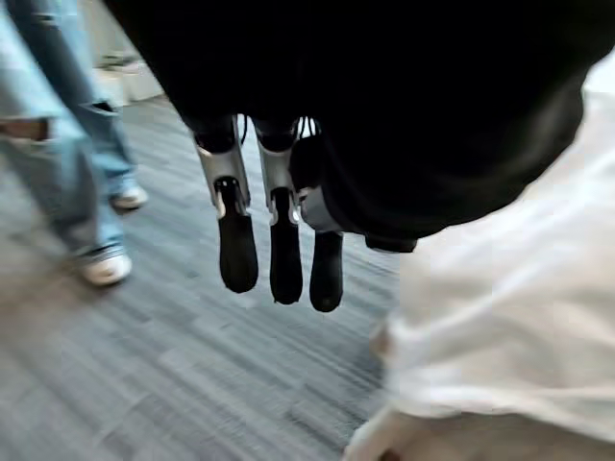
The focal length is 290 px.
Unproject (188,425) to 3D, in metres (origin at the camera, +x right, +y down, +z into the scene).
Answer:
(-0.244, 0.358, 0.564)

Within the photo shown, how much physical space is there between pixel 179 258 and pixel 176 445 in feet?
1.593

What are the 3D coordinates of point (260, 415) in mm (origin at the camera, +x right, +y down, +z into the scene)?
(-109, 352, 588)

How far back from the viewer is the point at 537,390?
174mm

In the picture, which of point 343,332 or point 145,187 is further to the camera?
point 145,187

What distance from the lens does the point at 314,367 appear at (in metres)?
0.665

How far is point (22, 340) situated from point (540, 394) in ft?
3.089

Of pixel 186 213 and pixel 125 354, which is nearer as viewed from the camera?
pixel 125 354

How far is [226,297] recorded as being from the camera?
78.3cm

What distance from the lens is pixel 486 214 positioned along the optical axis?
68mm

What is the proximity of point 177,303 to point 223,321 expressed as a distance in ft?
0.451

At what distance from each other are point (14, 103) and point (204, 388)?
71.8 centimetres

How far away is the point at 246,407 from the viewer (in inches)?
23.42

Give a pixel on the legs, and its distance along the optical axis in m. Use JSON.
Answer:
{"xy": [58, 116], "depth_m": 0.650}

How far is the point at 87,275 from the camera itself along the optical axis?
765 mm

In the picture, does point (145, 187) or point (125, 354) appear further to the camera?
point (145, 187)

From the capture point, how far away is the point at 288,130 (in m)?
0.113

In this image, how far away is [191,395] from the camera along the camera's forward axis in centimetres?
60.3
